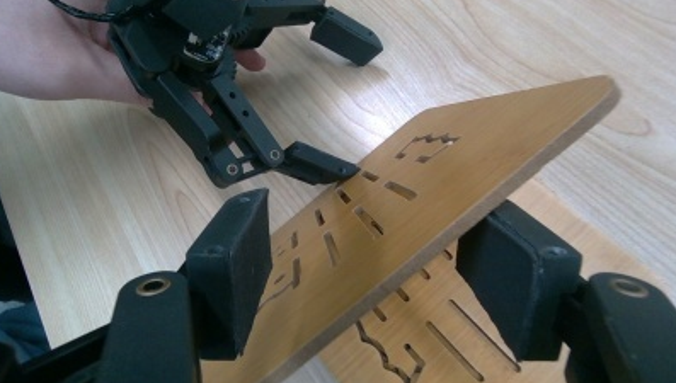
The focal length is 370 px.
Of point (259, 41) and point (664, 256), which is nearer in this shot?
point (664, 256)

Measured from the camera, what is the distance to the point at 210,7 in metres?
0.14

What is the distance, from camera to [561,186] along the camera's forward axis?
188 mm

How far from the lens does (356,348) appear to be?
179mm

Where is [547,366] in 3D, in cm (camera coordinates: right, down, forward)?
(9.0, 7.6, 15.9)

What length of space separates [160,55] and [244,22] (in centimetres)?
4.9

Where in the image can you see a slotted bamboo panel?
(452,179)

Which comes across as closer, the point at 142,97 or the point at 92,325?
the point at 142,97

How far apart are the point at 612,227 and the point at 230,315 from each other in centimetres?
18.5

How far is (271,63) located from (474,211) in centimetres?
21.7

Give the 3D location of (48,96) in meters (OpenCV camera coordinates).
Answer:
(-0.139, -0.046, 0.175)

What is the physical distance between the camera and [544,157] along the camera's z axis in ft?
0.26

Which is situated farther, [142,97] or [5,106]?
[5,106]

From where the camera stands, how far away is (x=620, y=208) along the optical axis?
178mm

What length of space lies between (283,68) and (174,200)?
0.382 feet

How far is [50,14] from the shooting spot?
16.2 cm

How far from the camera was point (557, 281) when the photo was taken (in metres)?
0.07

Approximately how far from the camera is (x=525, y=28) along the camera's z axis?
21.9cm
